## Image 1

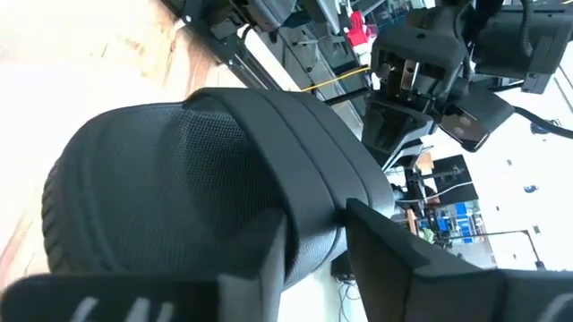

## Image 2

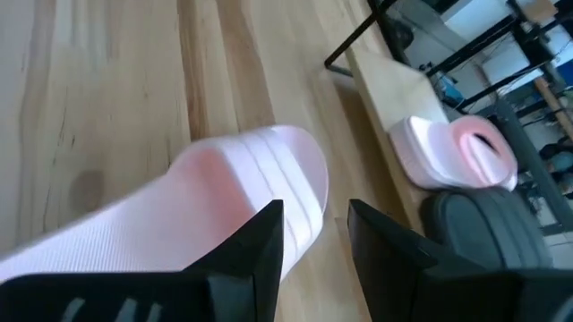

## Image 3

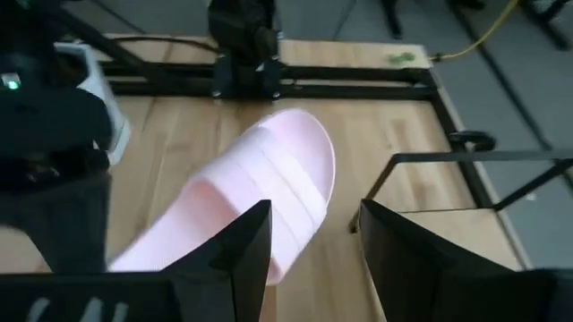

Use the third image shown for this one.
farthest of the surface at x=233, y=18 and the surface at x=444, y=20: the surface at x=444, y=20
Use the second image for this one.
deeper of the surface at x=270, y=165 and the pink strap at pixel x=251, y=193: the surface at x=270, y=165
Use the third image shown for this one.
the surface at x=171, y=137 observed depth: 48.5 cm
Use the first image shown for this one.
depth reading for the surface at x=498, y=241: 366.8 cm
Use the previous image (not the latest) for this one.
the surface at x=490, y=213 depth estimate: 26.7 cm
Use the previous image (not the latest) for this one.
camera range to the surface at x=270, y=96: 30.4 cm
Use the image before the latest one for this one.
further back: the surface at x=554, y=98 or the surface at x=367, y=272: the surface at x=554, y=98
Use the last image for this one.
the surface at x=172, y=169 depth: 45.1 cm
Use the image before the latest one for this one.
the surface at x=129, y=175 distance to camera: 18.8 cm
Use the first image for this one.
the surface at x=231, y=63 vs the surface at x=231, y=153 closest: the surface at x=231, y=153
